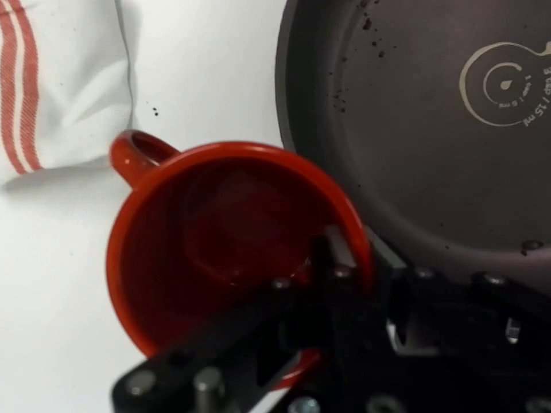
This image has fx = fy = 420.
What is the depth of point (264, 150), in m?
0.14
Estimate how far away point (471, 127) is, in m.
0.30
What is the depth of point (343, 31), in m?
0.30
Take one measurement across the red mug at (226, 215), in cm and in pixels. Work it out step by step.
Real span ≈ 8.5 cm
Endpoints: (106, 253), (334, 182)
Apparent span = √((334 − 106)² + (253 − 182)²) = 239 px
